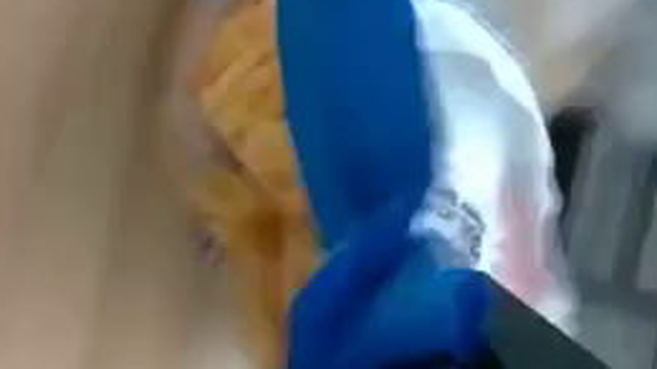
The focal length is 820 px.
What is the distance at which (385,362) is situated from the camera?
0.251ft

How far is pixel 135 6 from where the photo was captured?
0.15 m

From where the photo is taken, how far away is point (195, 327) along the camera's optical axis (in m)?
0.18

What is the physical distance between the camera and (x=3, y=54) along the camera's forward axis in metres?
0.13

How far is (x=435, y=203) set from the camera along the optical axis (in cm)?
9.0

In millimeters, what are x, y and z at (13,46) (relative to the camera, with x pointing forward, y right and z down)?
(133, -50, -22)

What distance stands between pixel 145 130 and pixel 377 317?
0.297 ft

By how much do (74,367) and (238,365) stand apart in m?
0.05

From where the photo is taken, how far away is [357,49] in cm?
9.2

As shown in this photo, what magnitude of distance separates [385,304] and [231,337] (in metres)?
0.12

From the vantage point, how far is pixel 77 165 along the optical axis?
5.81 inches

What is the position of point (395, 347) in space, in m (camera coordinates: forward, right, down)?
(0.079, 0.007, 0.016)

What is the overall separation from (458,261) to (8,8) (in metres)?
0.09

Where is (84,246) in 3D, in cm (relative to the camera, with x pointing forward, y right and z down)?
(15.3, -4.4, 1.1)

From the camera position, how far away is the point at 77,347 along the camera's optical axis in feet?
0.51

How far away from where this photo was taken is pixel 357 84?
0.09 metres
